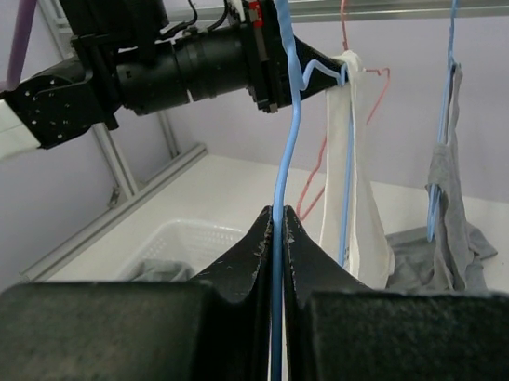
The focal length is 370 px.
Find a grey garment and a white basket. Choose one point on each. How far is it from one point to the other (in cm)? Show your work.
Grey garment: pixel (151, 269), depth ≈ 70.2 cm
White basket: pixel (196, 243), depth ≈ 76.1 cm
Offset in the image plane ≈ 8.3 cm
Depth offset = 76.1 − 70.2 = 5.9 cm
Straight-line distance = √(offset in the image plane² + depth offset²) = √(8.3² + 5.9²) = 10.2 cm
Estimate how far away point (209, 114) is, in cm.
112.3
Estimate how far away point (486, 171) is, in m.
0.83
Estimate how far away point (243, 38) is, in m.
0.29
